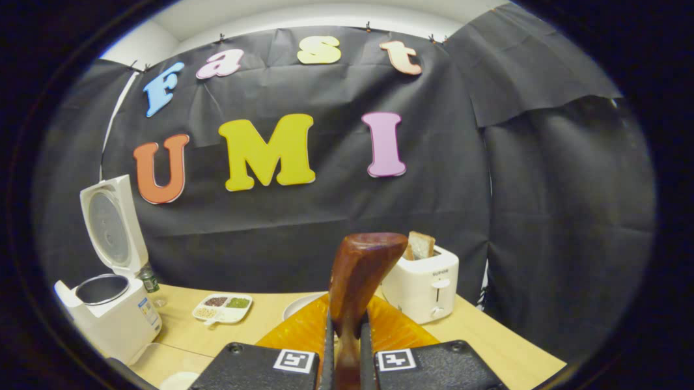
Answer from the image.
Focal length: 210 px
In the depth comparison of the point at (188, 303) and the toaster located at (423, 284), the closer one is the toaster located at (423, 284).
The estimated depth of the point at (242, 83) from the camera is 27.6 inches.
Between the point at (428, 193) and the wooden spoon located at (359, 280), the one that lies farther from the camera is the point at (428, 193).
